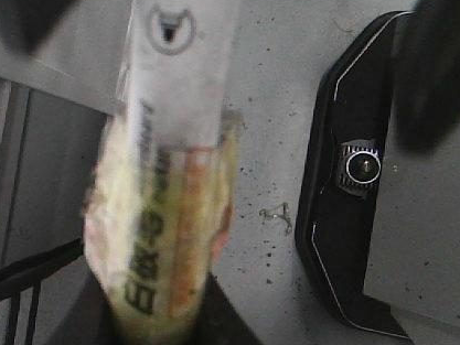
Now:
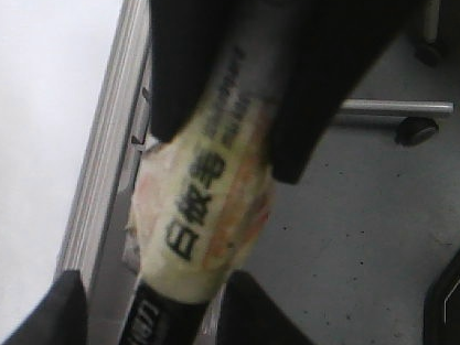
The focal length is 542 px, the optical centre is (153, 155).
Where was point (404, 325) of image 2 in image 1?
[298, 106]
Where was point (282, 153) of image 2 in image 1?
moved
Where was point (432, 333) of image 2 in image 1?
[322, 111]
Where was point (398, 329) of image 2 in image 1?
[293, 109]
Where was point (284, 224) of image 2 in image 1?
hidden
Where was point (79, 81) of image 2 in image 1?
out of view
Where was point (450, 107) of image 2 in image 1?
out of view
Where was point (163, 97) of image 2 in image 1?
moved
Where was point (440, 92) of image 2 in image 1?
out of view
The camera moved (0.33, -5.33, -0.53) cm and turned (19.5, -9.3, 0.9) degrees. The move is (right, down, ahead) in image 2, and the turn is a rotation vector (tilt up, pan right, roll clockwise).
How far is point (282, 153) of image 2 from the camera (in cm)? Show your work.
In image 1: it moved, so can't triangulate
Estimated depth: about 8.8 cm
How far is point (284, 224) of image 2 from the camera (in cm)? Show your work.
In image 1: hidden, so can't triangulate
Estimated depth: about 107.5 cm
